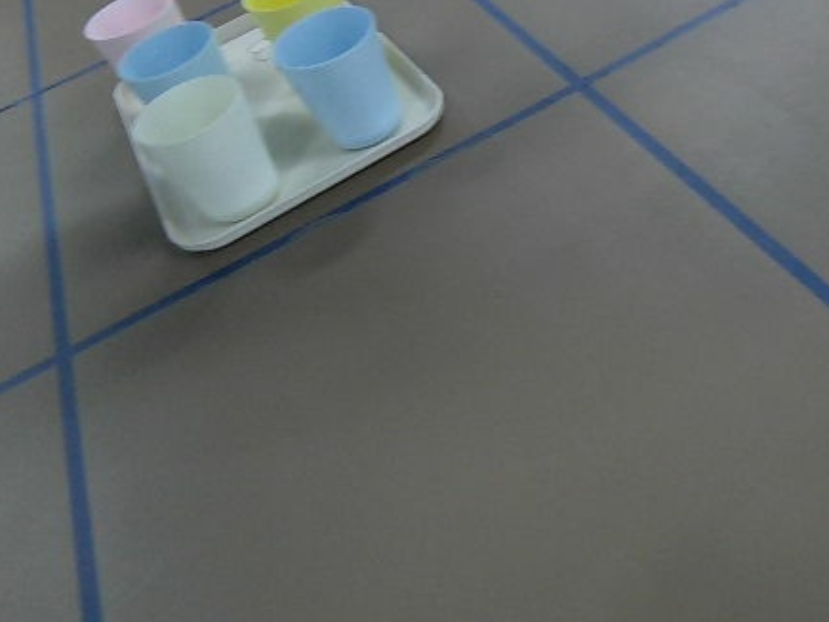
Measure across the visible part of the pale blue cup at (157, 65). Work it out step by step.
Physical size ≈ 8.0 cm
Opposite edges: (120, 78), (218, 44)
Size in pixels = √((218 - 120)² + (78 - 44)²) = 104 px
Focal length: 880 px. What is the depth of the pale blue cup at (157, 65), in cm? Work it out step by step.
Distance from the camera = focal length · physical size / size in pixels = 880 · 8.0 / 104 = 67.7 cm
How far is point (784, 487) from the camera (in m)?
0.396
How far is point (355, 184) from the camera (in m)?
0.658
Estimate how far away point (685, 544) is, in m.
0.387
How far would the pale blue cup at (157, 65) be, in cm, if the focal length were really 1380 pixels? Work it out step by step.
Distance from the camera = focal length · physical size / size in pixels = 1380 · 8.0 / 104 = 106.2 cm
